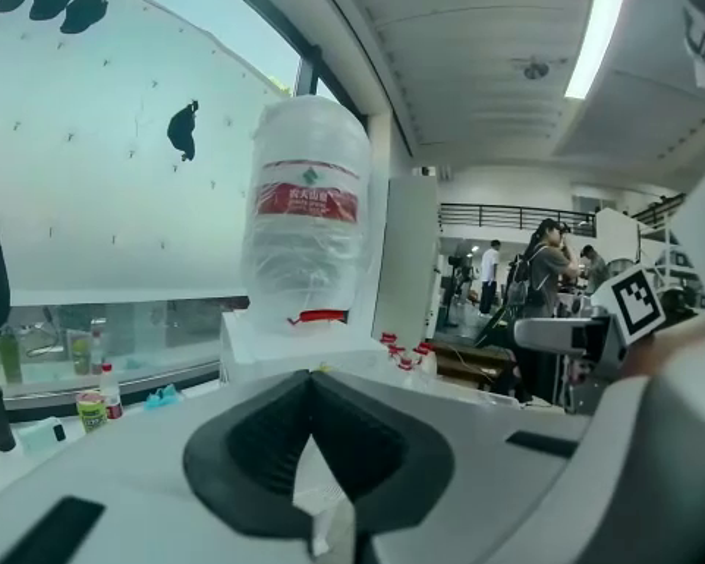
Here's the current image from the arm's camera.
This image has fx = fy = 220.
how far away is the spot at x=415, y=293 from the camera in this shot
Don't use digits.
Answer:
One thousand eight hundred eighty-six millimetres
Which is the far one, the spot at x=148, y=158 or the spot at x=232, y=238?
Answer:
The spot at x=232, y=238
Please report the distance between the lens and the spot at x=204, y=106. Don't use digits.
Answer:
Six hundred fifty-four millimetres
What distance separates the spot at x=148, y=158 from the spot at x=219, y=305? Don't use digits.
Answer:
Seven hundred twenty-two millimetres
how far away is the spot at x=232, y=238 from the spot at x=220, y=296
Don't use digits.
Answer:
Two hundred ninety-four millimetres
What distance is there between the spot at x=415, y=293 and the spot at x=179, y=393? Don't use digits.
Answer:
One thousand seven hundred forty-two millimetres
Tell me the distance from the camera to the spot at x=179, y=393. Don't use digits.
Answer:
Seven hundred fifteen millimetres
